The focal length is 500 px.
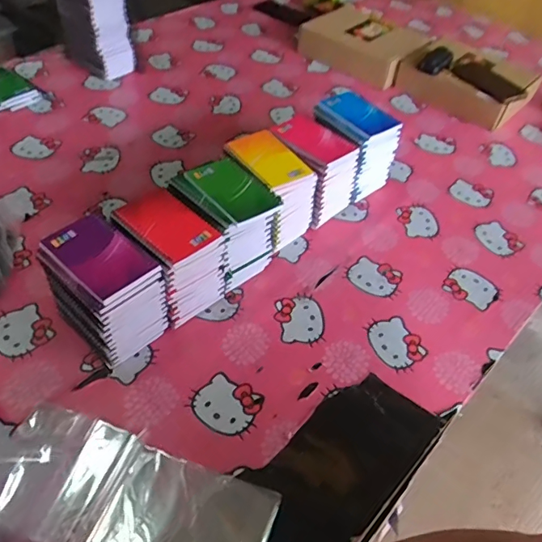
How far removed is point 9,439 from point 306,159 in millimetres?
569

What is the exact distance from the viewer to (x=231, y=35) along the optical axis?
4.625ft

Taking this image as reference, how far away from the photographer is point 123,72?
118.3 centimetres

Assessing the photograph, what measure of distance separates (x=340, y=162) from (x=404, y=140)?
291 millimetres

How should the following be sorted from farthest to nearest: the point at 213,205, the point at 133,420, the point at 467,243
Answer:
the point at 467,243, the point at 213,205, the point at 133,420

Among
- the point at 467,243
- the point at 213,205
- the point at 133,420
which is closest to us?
the point at 133,420

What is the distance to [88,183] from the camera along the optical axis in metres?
0.909

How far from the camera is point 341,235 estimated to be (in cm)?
87.3

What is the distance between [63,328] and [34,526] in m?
0.265

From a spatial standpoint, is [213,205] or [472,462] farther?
[472,462]

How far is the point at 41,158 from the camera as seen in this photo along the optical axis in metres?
0.961

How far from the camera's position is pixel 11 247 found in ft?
2.567

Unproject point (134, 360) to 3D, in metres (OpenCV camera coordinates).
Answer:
(-0.182, 0.119, 0.665)

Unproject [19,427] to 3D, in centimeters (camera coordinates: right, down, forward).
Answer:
(-29.7, 18.4, 58.7)

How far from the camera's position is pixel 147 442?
22.87 inches

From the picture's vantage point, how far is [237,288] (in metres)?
0.760

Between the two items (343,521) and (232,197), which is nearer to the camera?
(343,521)

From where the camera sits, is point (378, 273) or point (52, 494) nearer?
point (52, 494)

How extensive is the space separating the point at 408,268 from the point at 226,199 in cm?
33.3

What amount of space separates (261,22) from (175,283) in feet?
3.735

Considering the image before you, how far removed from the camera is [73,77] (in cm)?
117.4

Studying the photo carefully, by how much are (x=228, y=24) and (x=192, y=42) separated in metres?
0.166

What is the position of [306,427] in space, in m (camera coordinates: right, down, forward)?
(0.044, 0.193, 0.615)
